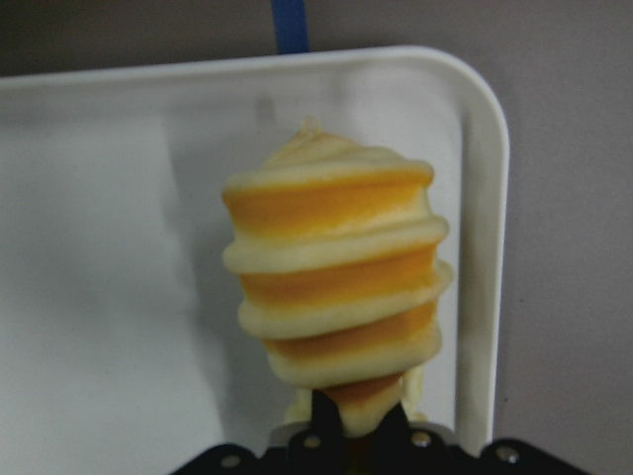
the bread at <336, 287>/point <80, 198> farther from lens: point <80, 198>
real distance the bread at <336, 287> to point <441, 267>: 3.5 centimetres
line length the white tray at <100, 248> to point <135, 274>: 1.4 centimetres
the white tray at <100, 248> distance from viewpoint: 15.6 centimetres
